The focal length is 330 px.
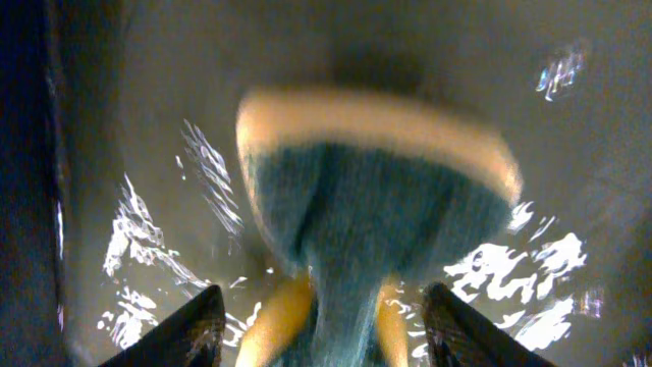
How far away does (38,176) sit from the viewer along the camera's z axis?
84mm

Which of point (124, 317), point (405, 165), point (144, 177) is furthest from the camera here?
point (124, 317)

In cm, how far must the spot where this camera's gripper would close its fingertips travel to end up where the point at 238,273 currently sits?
2.7

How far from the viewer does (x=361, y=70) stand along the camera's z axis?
0.238ft

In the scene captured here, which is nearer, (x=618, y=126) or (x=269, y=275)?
(x=618, y=126)

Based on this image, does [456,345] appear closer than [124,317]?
Yes

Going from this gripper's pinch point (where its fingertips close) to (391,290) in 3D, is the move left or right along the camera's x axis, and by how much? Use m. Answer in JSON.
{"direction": "right", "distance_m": 0.019}

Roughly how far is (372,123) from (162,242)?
7.3 cm

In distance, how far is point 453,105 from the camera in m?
0.074

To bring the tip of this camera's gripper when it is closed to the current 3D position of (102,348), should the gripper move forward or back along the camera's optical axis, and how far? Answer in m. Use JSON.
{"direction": "forward", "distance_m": 0.024}

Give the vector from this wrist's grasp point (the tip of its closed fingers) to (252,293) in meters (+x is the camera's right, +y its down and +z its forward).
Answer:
(-0.022, 0.000, 0.006)

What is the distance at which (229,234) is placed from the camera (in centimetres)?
9.4

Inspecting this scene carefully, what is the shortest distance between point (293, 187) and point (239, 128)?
0.021m

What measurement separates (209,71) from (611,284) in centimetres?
12.0

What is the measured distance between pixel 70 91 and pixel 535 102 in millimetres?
110

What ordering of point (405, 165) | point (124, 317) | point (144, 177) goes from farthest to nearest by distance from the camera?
point (124, 317) → point (144, 177) → point (405, 165)

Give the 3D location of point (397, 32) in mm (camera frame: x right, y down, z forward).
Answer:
(15, -32, 69)

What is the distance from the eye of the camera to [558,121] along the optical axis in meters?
0.074

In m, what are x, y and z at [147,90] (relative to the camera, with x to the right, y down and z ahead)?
(-0.045, -0.023, 0.081)

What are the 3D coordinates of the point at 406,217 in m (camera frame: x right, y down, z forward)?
(0.018, 0.007, 0.074)

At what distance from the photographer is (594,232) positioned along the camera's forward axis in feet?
0.276

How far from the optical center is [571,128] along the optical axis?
7.5cm

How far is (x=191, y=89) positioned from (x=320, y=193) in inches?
1.62

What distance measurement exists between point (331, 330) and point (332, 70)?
64mm

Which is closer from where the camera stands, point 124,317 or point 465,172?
point 465,172

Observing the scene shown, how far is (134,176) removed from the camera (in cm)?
9.1

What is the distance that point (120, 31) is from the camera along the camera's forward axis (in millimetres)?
76
